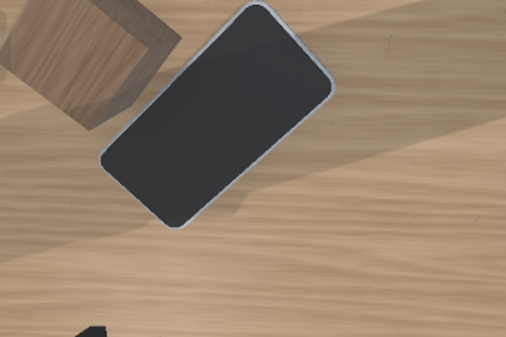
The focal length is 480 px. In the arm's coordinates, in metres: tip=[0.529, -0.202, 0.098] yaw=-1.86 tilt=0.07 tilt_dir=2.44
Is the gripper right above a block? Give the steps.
Block: pixel (86, 45)
Where the gripper would land: (326, 129)
Offset right in the picture ~ -0.116 m
Offset up in the picture ~ 0.057 m
Picture right, in the arm's axes = (cos(yaw), sin(yaw)) = (cos(-1.86), sin(-1.86)) = (-0.285, -0.958)
Picture up, in the arm's axes = (-sin(yaw), cos(yaw)) = (0.958, -0.285)
Move = offset right * picture right + offset up * picture up = -0.116 * (-0.285, -0.958) + 0.057 * (0.958, -0.285) = (0.088, 0.095) m
Target = tip + move = (0.529, -0.202) + (0.088, 0.095) = (0.617, -0.107) m
Distance to move = sqrt(0.088**2 + 0.095**2) = 0.129 m
Lined up (within 0.02 m)? 0.129 >= 0.02, so no
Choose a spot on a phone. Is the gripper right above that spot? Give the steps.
Phone: pixel (218, 116)
Where the gripper would land: (326, 129)
Offset right in the picture ~ -0.065 m
Offset up in the picture ~ 0.010 m
Picture right, in the arm's axes = (cos(yaw), sin(yaw)) = (cos(-1.86), sin(-1.86)) = (-0.285, -0.958)
Picture up, in the arm's axes = (-sin(yaw), cos(yaw)) = (0.958, -0.285)
Move = offset right * picture right + offset up * picture up = -0.065 * (-0.285, -0.958) + 0.010 * (0.958, -0.285) = (0.028, 0.059) m
Target = tip + move = (0.529, -0.202) + (0.028, 0.059) = (0.557, -0.143) m
Distance to move = sqrt(0.028**2 + 0.059**2) = 0.065 m
Lined up (within 0.02 m)? 0.065 >= 0.02, so no
